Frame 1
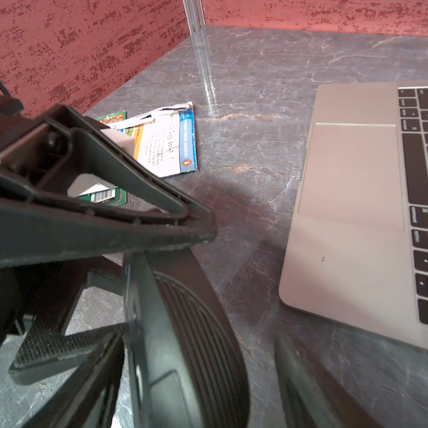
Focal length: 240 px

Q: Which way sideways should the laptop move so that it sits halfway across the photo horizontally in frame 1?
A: left
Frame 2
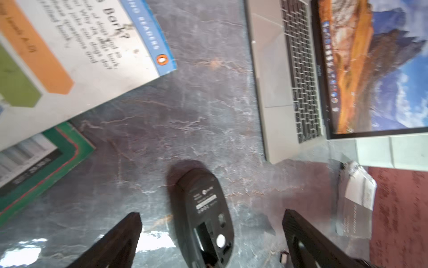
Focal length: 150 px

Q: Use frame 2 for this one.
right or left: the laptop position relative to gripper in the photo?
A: right
